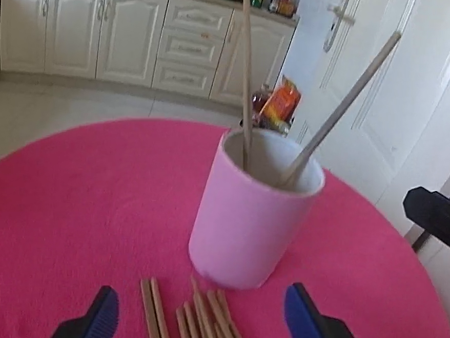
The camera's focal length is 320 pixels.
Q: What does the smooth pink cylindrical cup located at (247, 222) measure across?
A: My estimate is 6.7cm.
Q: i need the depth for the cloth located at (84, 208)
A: I'd estimate 25.5cm.
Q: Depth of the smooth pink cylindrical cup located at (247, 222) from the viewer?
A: 19.4cm or so.
